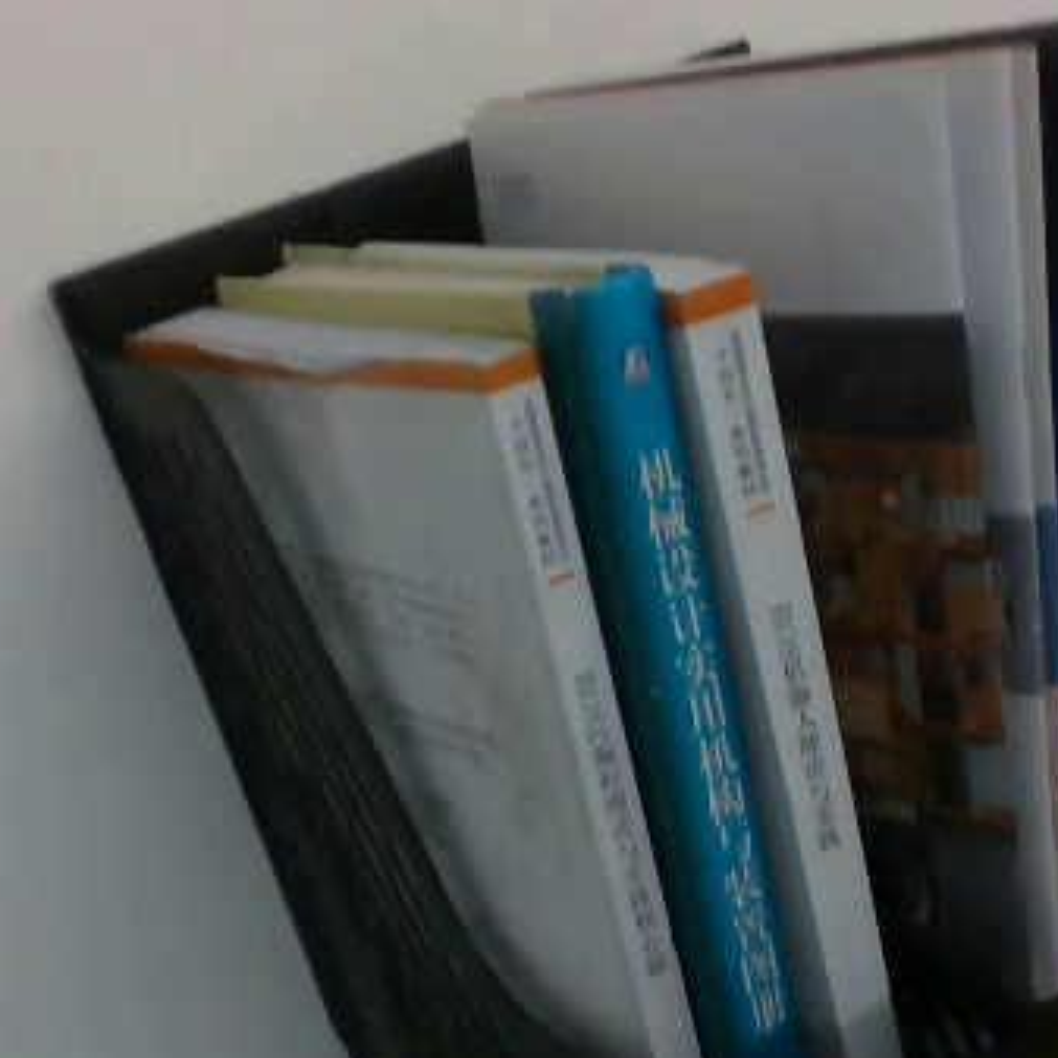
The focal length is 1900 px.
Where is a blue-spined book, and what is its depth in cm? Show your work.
Pixel: (604, 350)
Edge pixels: (635, 753), (739, 732)
Span in the image = sqrt((739 - 635)^2 + (753 - 732)^2) = 106 px
Physical span ≈ 2.4 cm
Depth = focal length * physical span / span in the image = 1900 * 2.4 / 106 = 43.0 cm
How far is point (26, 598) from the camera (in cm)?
56.5
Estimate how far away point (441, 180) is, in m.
0.599
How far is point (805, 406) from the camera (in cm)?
45.8
